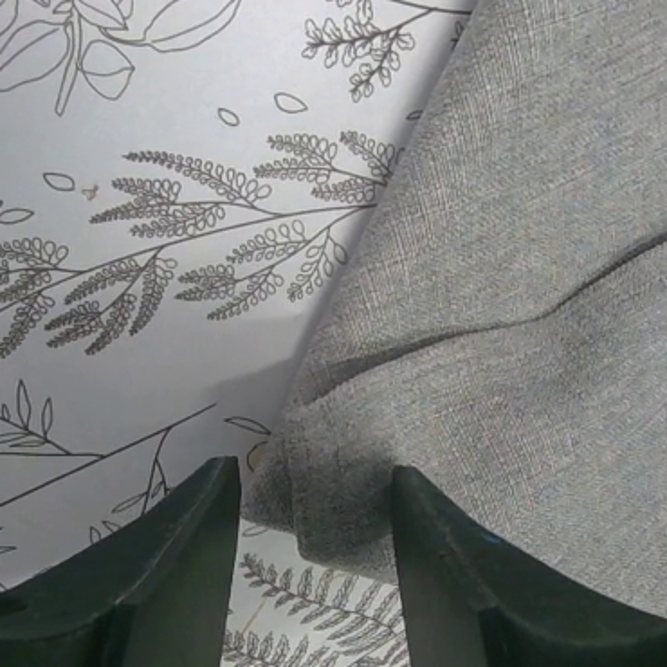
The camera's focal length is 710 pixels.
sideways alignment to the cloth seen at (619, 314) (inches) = right: 3.0
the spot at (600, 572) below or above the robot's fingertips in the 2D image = below
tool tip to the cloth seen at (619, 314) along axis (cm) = 4.6
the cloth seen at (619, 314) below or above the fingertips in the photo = above
